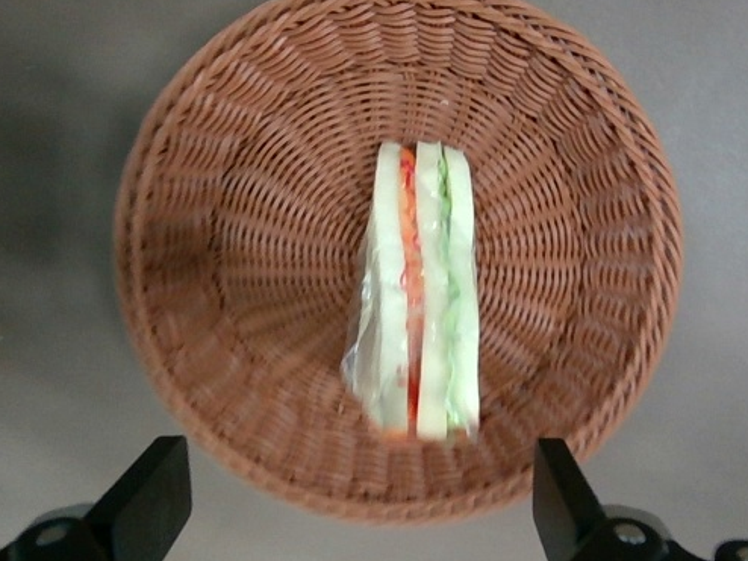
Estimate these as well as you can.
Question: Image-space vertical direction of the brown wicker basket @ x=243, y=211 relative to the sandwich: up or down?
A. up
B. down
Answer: A. up

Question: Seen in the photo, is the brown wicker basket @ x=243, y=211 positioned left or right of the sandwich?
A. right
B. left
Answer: B. left

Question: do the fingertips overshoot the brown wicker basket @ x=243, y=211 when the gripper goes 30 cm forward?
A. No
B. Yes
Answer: B. Yes

